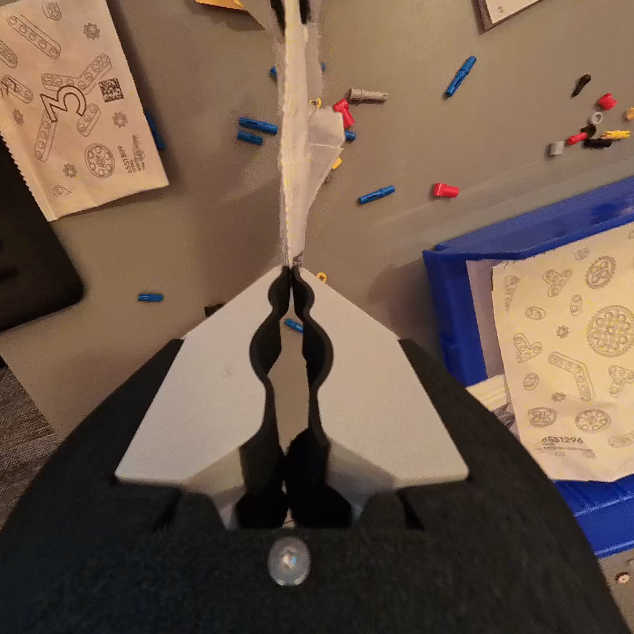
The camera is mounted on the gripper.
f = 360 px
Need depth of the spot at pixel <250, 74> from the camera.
8.5 inches
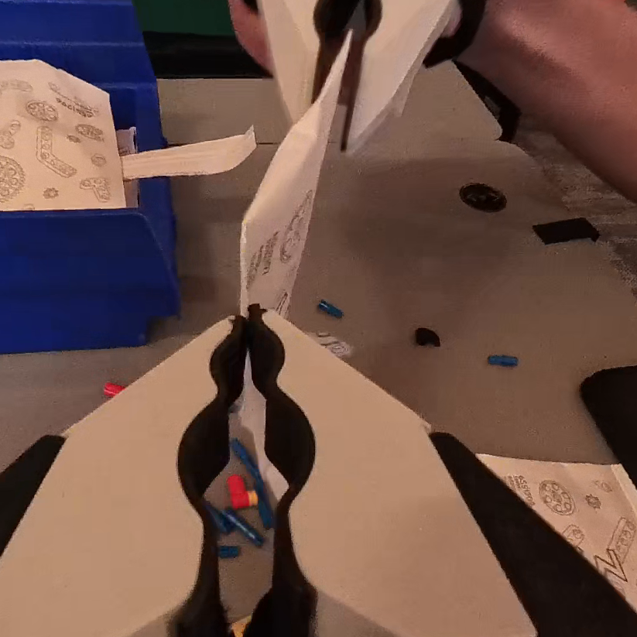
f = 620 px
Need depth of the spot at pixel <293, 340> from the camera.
4.7 inches
